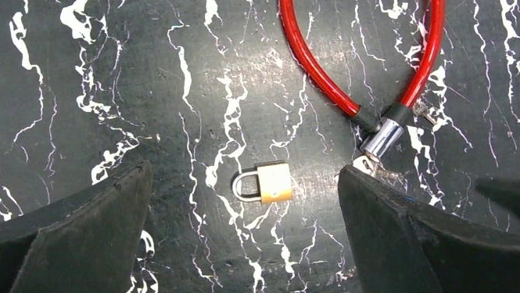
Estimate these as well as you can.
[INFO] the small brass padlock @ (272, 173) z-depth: 33cm.
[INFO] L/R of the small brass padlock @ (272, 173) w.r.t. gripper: Right.
